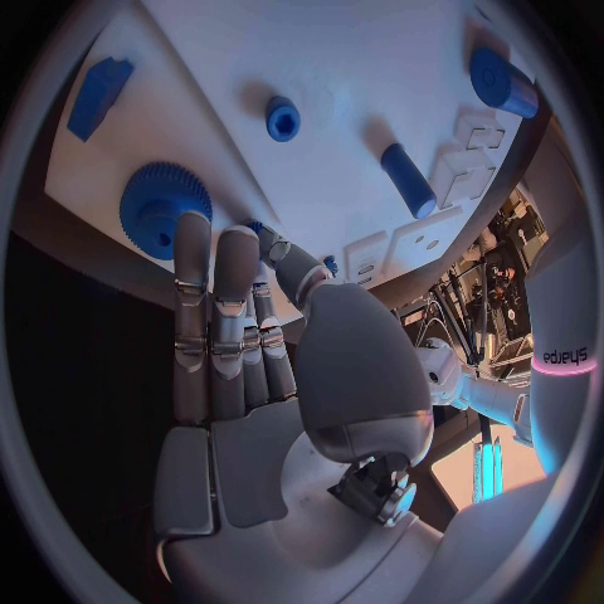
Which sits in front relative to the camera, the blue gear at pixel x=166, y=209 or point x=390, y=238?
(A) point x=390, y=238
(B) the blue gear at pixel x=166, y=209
(B) the blue gear at pixel x=166, y=209
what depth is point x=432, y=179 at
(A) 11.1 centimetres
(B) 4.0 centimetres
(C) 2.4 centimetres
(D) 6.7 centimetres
(A) 11.1 centimetres
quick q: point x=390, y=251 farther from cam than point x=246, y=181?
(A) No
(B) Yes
(B) Yes
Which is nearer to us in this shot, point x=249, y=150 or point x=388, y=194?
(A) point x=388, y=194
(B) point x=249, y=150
(B) point x=249, y=150
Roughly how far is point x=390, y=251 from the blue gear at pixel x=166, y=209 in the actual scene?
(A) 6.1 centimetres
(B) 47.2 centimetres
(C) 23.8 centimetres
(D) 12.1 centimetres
(C) 23.8 centimetres
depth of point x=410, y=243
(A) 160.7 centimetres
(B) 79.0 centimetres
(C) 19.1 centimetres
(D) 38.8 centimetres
(C) 19.1 centimetres
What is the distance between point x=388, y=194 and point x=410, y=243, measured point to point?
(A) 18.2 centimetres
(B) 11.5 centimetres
(B) 11.5 centimetres
